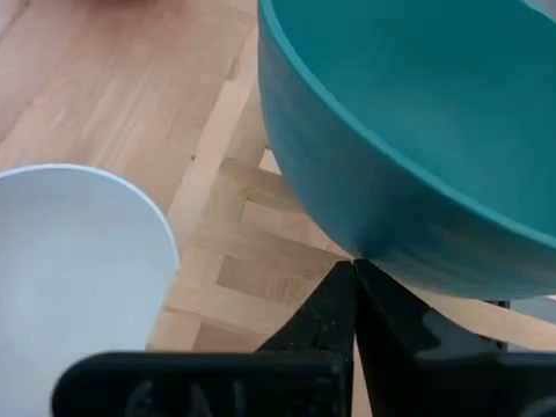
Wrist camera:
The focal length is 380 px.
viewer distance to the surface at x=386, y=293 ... 7.9 cm.
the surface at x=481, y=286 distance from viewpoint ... 9.2 cm.
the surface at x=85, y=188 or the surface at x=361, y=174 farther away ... The surface at x=85, y=188.
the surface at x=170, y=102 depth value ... 36.3 cm.
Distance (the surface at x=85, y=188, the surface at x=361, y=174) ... 23.6 cm.
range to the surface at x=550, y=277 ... 7.9 cm.
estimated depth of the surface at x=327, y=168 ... 9.1 cm.
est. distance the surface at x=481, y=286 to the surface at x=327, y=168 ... 5.1 cm.
